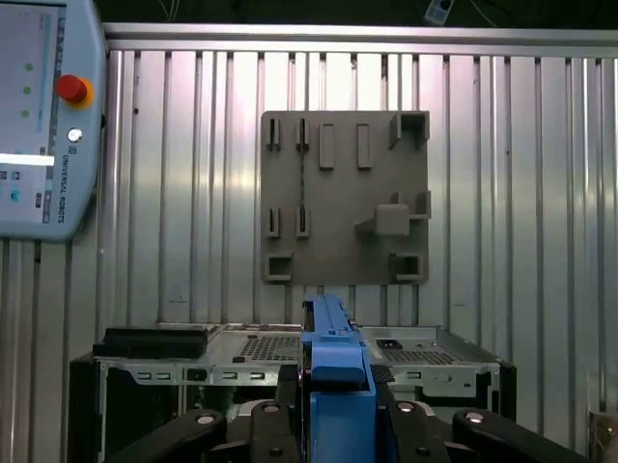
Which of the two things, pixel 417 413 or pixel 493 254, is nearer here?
pixel 417 413

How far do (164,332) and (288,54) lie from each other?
0.369m

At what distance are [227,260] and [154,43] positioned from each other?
0.973 feet

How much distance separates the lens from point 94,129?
44.9cm

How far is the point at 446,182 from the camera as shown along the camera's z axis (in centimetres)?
48.9

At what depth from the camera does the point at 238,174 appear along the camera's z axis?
48.7 cm

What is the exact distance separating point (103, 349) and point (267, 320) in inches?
7.94

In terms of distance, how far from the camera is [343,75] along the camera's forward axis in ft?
1.614

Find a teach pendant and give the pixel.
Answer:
(43, 116)

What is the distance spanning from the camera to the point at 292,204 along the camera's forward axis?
47.6 cm

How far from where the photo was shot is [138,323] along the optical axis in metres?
0.480

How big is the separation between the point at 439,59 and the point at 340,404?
19.45 inches

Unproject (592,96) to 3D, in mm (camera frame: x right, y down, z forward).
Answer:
(372, -181, 493)

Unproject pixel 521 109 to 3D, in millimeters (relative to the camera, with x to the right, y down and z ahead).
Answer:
(279, -164, 492)

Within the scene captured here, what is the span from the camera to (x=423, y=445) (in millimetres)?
93

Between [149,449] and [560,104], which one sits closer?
[149,449]

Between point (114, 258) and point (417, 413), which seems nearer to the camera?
point (417, 413)

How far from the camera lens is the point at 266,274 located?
0.438 m
